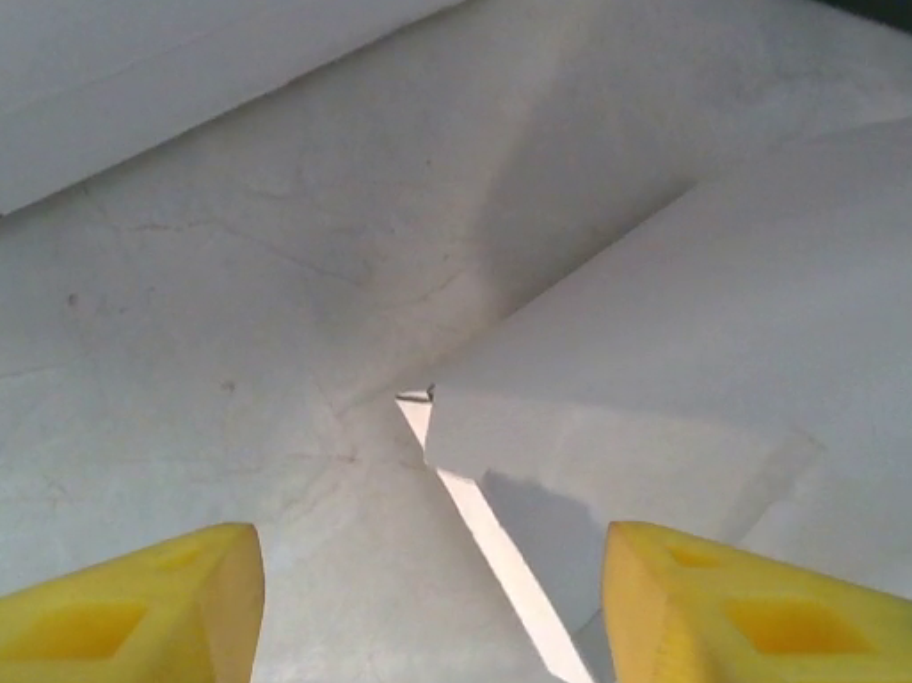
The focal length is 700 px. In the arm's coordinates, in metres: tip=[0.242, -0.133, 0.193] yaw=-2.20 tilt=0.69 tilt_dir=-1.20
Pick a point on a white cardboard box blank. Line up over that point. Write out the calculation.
White cardboard box blank: at (64, 18)
Spot straight below the gripper: (231, 445)
Gap right in the image ~ -0.060 m
Gap up in the image ~ 0.140 m
Image right, in the arm's axes = (cos(yaw), sin(yaw)) = (cos(-2.20), sin(-2.20)) = (-0.589, -0.808)
Image up, in the arm's axes = (-sin(yaw), cos(yaw)) = (0.808, -0.589)
Move = gap right * image right + gap up * image up = -0.060 * (-0.589, -0.808) + 0.140 * (0.808, -0.589) = (0.148, -0.034) m
Target = tip + move = (0.242, -0.133) + (0.148, -0.034) = (0.390, -0.167) m
Length of the move = sqrt(0.148**2 + (-0.034)**2) = 0.152 m
Lined up before the move (within 0.02 m)? 0.152 >= 0.02, so no
